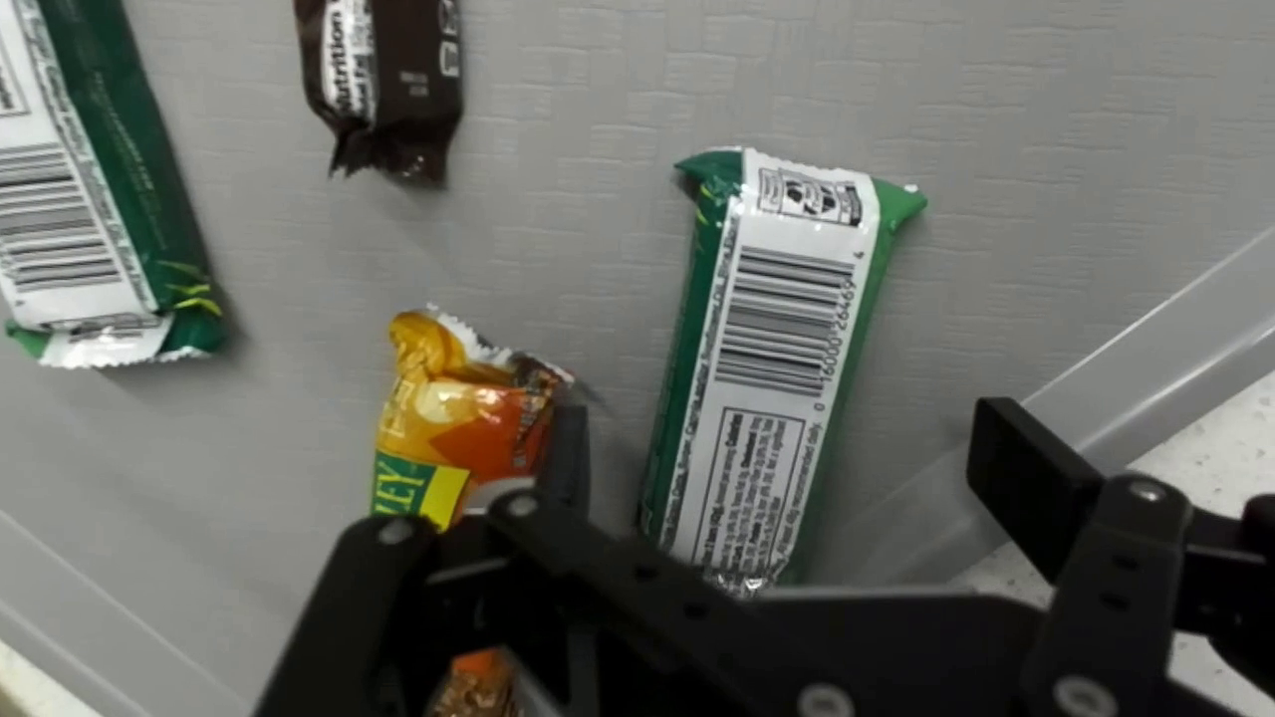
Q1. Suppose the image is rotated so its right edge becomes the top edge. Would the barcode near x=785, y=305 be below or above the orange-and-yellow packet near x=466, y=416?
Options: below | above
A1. above

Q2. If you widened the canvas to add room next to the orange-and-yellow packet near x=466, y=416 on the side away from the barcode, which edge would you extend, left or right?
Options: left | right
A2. left

